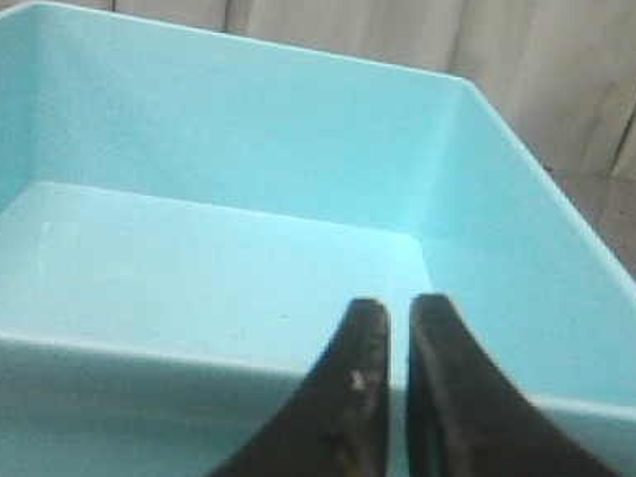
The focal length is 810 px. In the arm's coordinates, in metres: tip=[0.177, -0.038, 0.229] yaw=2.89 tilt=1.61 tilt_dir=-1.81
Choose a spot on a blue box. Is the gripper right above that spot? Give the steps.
Blue box: at (135, 216)
Going straight down, the gripper lands: below the image
Error right in the image ≈ -0.118 m
Error up in the image ≈ 0.312 m
Image right, in the arm's axes = (cos(yaw), sin(yaw)) = (cos(2.89), sin(2.89)) = (-0.969, 0.249)
Image up, in the arm's axes = (-sin(yaw), cos(yaw)) = (-0.249, -0.969)
Move = error right * image right + error up * image up = -0.118 * (-0.969, 0.249) + 0.312 * (-0.249, -0.969) = (0.037, -0.332) m
Goal = tip + move = (0.177, -0.038) + (0.037, -0.332) = (0.214, -0.370) m
Length of the move = sqrt(0.037^2 + (-0.332)^2) = 0.334 m
Lined up (within 0.02 m)? 0.334 >= 0.02, so no
